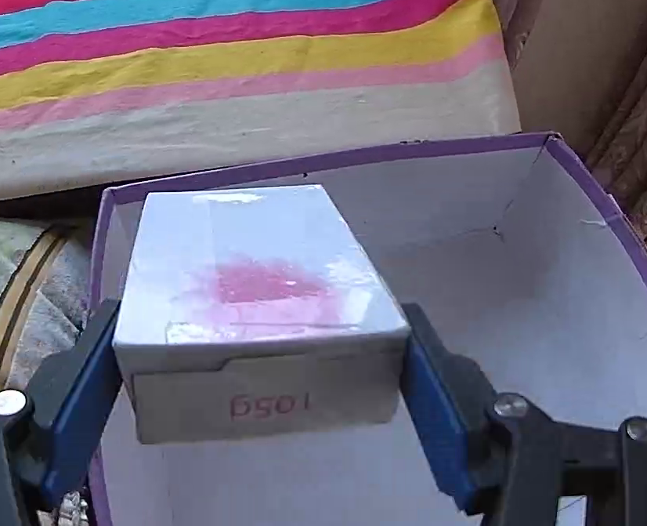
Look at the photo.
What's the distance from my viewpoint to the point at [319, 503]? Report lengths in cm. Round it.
about 27cm
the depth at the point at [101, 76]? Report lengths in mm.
about 291mm
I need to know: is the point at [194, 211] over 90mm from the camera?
yes
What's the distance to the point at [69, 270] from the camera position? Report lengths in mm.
about 237mm
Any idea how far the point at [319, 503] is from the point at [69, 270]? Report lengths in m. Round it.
about 0.20m
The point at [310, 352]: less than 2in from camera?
no
